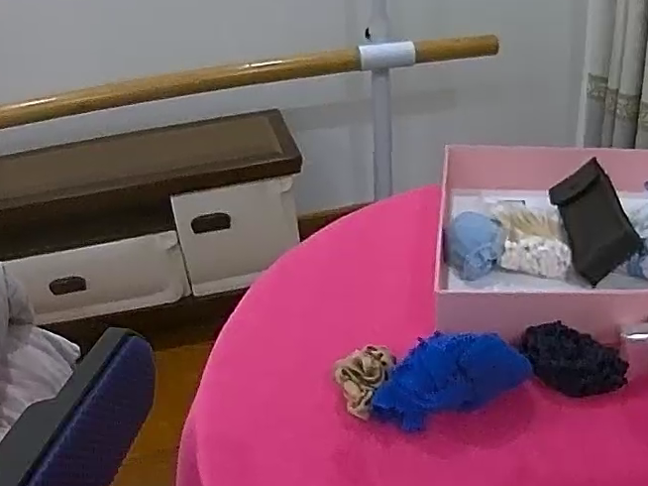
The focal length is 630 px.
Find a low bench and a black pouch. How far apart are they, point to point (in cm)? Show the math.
Low bench: at (89, 184), depth ≈ 132.6 cm
Black pouch: at (594, 217), depth ≈ 52.5 cm
Difference across the image ≈ 90.2 cm
Depth difference = 132.6 − 52.5 = 80.1 cm
Straight-line distance = √(difference across the image² + depth difference²) = √(90.2² + 80.1²) = 120.6 cm
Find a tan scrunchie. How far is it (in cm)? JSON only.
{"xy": [363, 367], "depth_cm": 41.0}
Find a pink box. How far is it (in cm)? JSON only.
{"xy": [620, 305], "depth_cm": 41.9}
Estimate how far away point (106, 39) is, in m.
1.483
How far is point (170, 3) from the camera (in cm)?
151.2
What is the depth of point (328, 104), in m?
1.780
